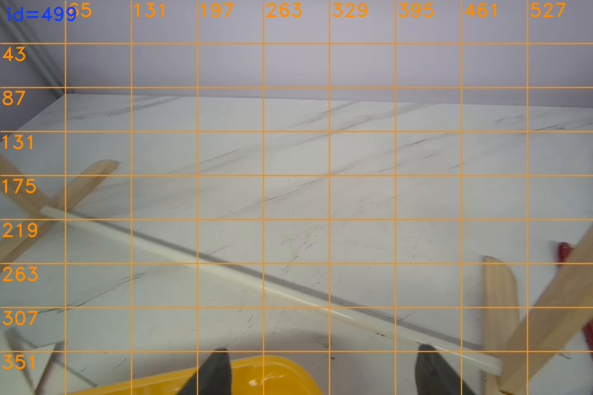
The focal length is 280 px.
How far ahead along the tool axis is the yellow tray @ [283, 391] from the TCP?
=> 0.082 meters
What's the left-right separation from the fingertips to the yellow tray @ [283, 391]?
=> 0.031 meters to the left
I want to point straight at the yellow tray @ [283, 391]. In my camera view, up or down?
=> down
